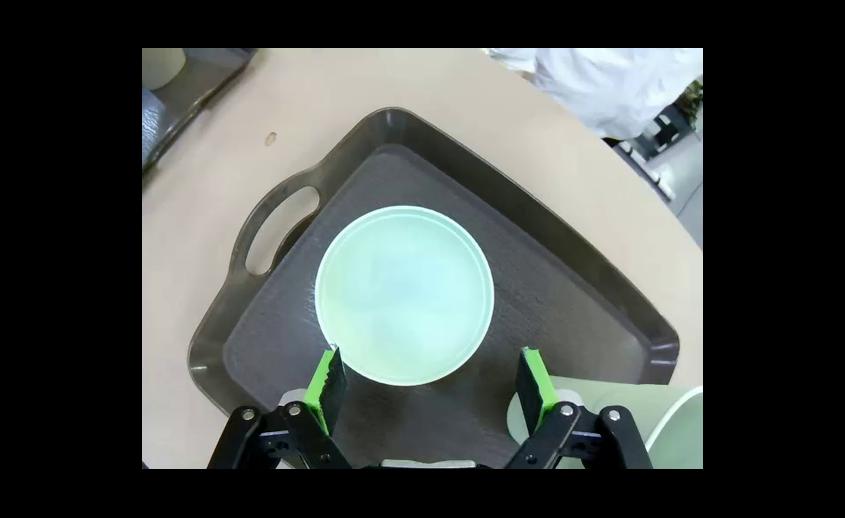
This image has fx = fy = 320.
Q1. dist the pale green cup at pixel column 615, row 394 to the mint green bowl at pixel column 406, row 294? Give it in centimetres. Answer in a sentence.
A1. Measured in 3D, the distance from the pale green cup at pixel column 615, row 394 to the mint green bowl at pixel column 406, row 294 is 14.7cm.

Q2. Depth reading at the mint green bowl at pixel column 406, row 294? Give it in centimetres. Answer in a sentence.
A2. The mint green bowl at pixel column 406, row 294 is at a depth of 21.7cm.

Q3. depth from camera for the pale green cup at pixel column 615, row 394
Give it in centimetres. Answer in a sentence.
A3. The pale green cup at pixel column 615, row 394 sits 13.9cm from the camera.

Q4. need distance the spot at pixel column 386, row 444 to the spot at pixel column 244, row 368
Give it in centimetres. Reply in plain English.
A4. Straight-line distance, the spot at pixel column 386, row 444 to the spot at pixel column 244, row 368: 13.1cm.

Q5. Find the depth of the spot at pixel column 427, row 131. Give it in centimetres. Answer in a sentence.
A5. Measured from the camera, the spot at pixel column 427, row 131 is 25.1cm away.

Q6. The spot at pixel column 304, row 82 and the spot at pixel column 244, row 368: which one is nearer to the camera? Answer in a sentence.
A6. Weighing the spot at pixel column 304, row 82 against the spot at pixel column 244, row 368 for camera distance, the nearer is the spot at pixel column 244, row 368.

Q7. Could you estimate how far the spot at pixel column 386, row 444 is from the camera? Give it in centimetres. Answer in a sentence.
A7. The range from the camera to the spot at pixel column 386, row 444 is 22.5cm.

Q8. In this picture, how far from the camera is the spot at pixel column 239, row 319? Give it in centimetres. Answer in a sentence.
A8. Looking through the camera, the spot at pixel column 239, row 319 is about 22.5cm away.

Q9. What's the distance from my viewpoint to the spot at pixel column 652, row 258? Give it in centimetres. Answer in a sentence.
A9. Seen from the camera, the spot at pixel column 652, row 258 lies at a depth of 28.9cm.

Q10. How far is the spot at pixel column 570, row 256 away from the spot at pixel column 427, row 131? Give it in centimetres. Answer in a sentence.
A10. The distance separating the spot at pixel column 570, row 256 and the spot at pixel column 427, row 131 is roughly 16.5cm.

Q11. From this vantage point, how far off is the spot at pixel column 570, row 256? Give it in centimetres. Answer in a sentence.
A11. The estimated depth of the spot at pixel column 570, row 256 from the camera is 26.4cm.

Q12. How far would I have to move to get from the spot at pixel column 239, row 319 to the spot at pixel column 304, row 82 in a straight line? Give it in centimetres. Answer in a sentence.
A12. Between the spot at pixel column 239, row 319 and the spot at pixel column 304, row 82, the distance is 23.7cm.

